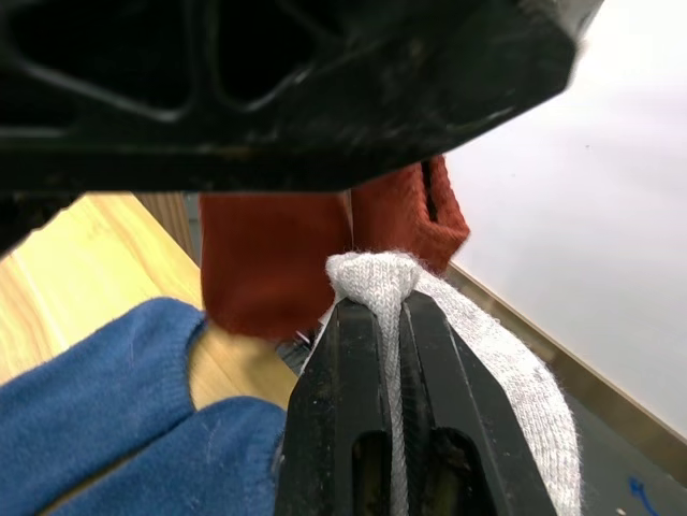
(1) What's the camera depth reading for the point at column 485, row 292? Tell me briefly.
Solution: Estimated at 110.8 cm.
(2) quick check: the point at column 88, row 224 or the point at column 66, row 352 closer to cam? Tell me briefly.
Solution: Pretty sure it's the point at column 66, row 352.
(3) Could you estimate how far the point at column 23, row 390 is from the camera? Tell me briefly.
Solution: 24.3 cm from the camera.
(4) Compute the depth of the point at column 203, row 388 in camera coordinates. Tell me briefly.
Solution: It's roughly 25.7 cm from the lens.
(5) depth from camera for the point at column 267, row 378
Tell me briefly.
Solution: Roughly 26.2 cm from the viewpoint.
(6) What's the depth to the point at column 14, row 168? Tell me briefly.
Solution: Roughly 6.4 cm from the viewpoint.
